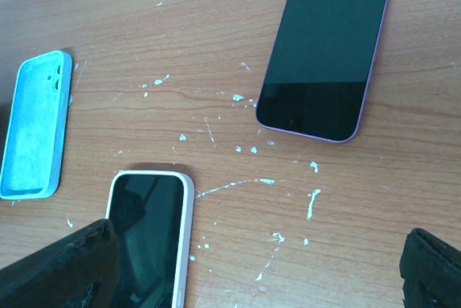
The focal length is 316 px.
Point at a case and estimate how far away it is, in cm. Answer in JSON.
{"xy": [32, 127], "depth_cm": 32.9}
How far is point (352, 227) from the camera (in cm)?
19.3
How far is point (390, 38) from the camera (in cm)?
20.7
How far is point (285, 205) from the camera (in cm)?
21.2
